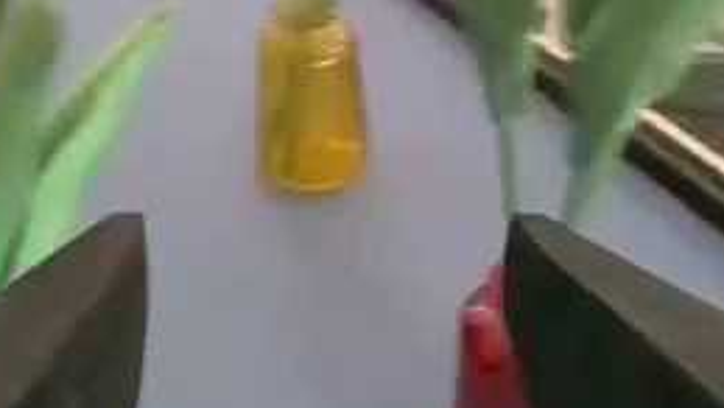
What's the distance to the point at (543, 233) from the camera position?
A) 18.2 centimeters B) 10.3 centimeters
B)

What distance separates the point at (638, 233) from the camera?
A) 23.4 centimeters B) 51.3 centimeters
B)

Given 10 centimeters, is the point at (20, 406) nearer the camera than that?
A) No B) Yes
B)

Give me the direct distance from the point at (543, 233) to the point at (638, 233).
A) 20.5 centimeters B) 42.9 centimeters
B)

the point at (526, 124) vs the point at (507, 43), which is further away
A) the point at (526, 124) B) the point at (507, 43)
A)

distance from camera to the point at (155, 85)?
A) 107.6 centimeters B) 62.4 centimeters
B)

